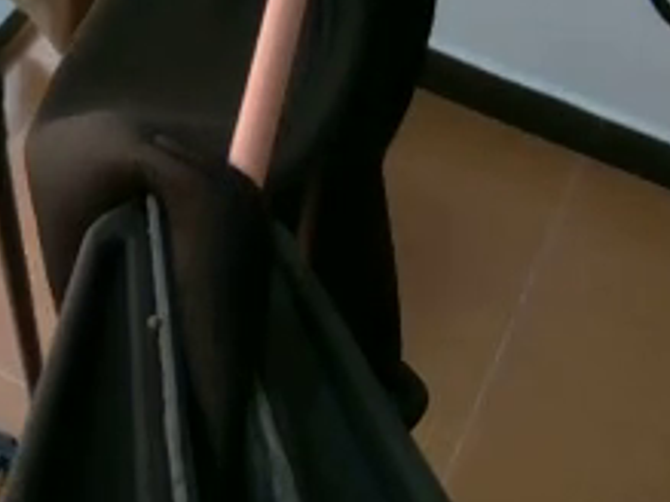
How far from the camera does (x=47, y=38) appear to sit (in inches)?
62.94

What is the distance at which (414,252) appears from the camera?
155.2cm

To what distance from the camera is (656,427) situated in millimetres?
1452

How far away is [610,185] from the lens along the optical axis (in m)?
1.68

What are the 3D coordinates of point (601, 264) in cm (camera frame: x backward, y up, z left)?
(-159.2, -2.2, -37.9)

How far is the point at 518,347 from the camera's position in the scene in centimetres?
149.0

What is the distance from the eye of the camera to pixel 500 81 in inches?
65.56

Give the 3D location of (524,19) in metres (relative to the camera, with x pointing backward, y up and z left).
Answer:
(-1.569, 0.340, -0.266)

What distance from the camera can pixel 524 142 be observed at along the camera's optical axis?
1.71 metres

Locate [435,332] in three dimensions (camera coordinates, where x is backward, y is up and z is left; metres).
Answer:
(-1.485, -0.117, -0.134)

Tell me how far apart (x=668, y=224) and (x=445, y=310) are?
0.39 metres

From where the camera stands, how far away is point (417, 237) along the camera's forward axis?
61.95 inches

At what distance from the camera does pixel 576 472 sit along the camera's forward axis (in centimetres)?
139.6
